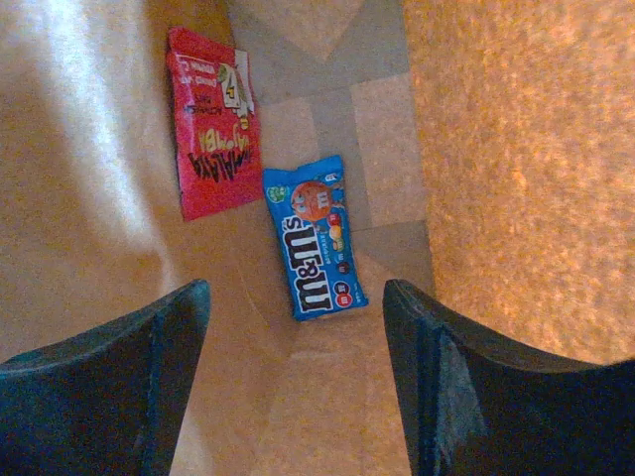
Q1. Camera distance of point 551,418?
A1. The camera is 5.4 centimetres from point 551,418.

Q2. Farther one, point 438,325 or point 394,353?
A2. Looks like point 394,353.

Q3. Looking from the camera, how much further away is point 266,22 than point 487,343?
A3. Around 20.3 centimetres, I think.

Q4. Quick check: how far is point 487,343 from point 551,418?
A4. 2.9 centimetres

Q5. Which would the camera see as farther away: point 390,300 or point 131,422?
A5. Point 390,300.

